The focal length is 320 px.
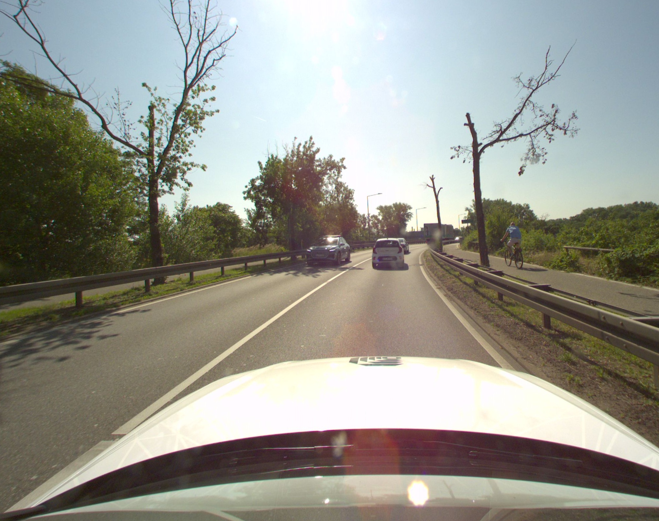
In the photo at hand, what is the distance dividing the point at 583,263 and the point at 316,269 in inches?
430

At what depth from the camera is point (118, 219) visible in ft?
48.9

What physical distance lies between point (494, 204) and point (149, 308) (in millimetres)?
17975

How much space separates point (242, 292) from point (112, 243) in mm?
10918

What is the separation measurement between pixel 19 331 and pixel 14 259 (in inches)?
311

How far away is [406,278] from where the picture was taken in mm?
11588

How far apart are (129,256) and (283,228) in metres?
23.6

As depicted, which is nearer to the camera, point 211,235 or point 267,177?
point 267,177

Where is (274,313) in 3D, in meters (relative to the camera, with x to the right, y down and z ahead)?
(-1.07, 1.05, 6.82)

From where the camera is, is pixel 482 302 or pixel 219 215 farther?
pixel 219 215

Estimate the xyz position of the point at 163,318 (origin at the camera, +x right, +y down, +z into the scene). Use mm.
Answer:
(-3079, 1071, 6620)

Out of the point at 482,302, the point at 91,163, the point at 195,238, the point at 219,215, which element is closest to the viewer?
the point at 482,302

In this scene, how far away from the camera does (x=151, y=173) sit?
11020 millimetres

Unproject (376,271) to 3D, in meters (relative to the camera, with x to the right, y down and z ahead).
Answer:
(2.19, 0.46, 14.23)

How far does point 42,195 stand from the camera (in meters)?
13.3

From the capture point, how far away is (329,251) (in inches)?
720

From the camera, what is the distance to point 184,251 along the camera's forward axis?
2111cm

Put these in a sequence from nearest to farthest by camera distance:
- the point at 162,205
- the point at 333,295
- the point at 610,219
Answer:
1. the point at 333,295
2. the point at 610,219
3. the point at 162,205

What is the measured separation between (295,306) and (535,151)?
8362mm

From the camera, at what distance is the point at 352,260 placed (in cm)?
2109

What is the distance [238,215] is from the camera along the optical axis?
29.9 meters

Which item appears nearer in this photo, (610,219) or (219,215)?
(610,219)

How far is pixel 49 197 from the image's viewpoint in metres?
12.3
